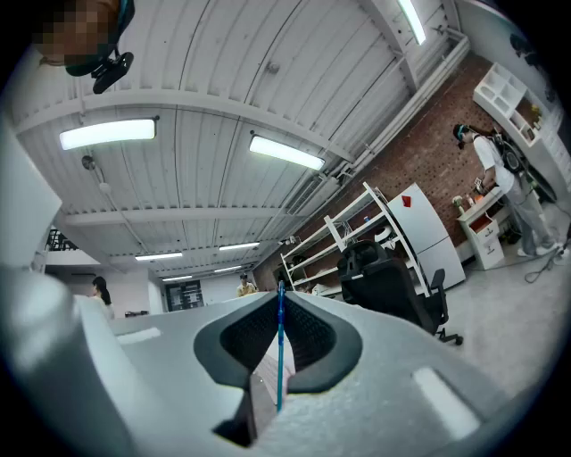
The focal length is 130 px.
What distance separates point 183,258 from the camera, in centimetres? 388.9 centimetres
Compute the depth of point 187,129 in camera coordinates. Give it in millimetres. 1185 millimetres
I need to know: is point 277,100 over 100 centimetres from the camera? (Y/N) Y
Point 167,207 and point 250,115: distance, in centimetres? 213.6 centimetres
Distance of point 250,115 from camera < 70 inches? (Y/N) Y
